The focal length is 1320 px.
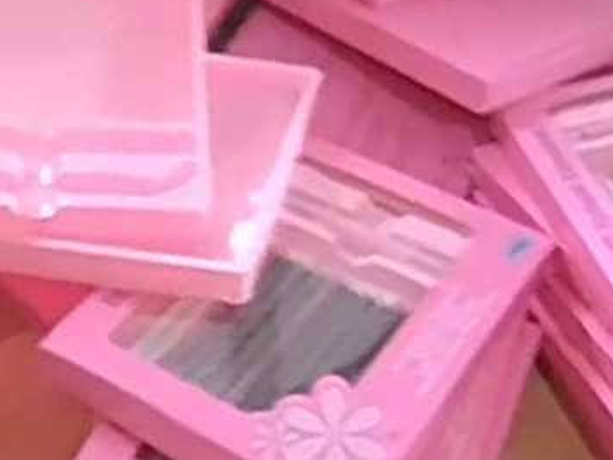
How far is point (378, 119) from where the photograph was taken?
64.1cm

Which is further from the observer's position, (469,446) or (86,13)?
(86,13)

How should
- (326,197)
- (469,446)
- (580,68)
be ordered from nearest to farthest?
(469,446) → (326,197) → (580,68)

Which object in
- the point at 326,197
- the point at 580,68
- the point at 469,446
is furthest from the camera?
the point at 580,68

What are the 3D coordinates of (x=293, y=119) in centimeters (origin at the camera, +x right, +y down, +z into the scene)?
(-0.5, -4.8, 57.4)

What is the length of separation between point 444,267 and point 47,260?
0.511 ft

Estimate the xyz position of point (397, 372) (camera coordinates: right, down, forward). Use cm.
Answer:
(3.4, 5.2, 48.4)

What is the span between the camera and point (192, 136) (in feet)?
1.80

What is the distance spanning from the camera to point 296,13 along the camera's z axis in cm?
65.9

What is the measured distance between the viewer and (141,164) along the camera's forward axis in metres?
0.54

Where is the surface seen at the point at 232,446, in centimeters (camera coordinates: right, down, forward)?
(-2.6, 7.6, 46.3)

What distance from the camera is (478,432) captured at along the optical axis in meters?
0.49

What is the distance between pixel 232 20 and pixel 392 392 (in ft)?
0.89

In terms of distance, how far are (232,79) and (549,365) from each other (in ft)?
0.61

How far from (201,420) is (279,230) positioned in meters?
0.10

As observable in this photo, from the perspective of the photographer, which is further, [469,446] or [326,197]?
[326,197]

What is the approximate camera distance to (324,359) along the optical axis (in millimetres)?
512

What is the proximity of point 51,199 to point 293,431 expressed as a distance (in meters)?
0.14

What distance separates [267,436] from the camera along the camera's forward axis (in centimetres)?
46.5

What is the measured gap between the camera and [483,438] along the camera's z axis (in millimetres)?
496

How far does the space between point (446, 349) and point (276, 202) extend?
10.3 centimetres

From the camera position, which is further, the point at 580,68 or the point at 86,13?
the point at 580,68

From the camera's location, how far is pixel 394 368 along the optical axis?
0.48m
